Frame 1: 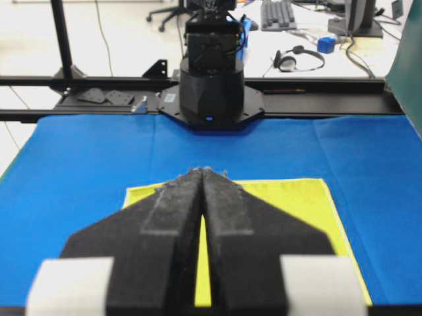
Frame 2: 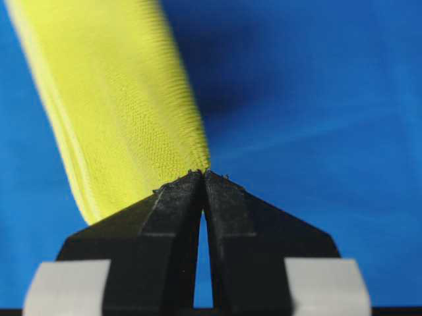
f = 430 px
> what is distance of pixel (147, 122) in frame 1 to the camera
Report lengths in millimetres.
731
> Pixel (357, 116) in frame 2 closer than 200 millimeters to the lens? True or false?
false
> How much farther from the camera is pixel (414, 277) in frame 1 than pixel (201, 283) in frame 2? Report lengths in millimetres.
207
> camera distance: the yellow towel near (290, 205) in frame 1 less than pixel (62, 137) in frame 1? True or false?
true
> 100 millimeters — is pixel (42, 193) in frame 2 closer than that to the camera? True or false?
false
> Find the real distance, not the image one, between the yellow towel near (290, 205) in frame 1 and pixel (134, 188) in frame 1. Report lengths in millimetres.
210
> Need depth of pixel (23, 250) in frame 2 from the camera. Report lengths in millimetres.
283
